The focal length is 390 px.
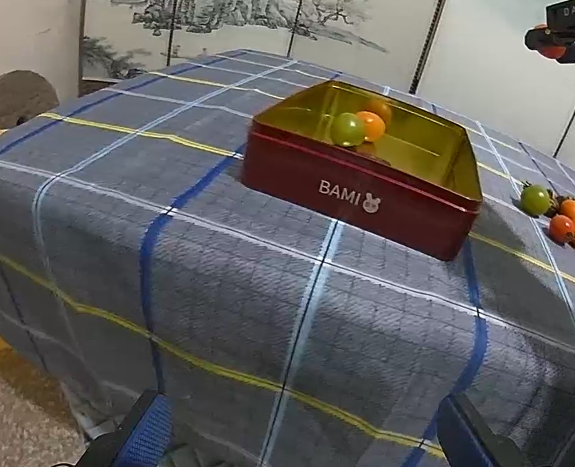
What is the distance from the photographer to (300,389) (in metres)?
0.236

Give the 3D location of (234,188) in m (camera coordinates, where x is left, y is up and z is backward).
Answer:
(0.039, 0.034, -0.288)

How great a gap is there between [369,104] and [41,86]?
1.544 metres

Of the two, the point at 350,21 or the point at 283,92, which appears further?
the point at 350,21

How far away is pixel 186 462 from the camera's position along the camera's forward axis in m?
0.476

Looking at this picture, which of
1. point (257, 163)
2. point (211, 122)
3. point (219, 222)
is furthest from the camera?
point (211, 122)

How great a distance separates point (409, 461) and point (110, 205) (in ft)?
0.889

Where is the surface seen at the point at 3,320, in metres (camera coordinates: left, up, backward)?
(0.350, -0.091, -0.371)

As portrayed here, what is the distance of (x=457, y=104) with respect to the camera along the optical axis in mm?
1048

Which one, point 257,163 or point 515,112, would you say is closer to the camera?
point 257,163

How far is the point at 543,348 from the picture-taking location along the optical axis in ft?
0.671

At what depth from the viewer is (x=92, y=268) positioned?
0.815 ft

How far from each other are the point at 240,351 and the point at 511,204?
351 millimetres

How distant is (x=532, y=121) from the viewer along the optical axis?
98.4 cm

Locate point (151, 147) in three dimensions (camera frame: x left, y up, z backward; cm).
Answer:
(12.1, 7.9, -32.5)

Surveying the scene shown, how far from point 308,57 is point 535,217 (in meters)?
1.083

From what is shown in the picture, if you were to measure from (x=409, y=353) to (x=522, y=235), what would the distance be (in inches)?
8.81

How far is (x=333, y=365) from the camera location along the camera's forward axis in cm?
22.0

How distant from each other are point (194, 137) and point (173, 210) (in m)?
0.132

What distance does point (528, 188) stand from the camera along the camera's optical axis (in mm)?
385

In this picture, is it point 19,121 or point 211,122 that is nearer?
point 211,122

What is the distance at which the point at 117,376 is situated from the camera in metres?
0.318

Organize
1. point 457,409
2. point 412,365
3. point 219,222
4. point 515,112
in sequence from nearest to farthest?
point 457,409, point 412,365, point 219,222, point 515,112
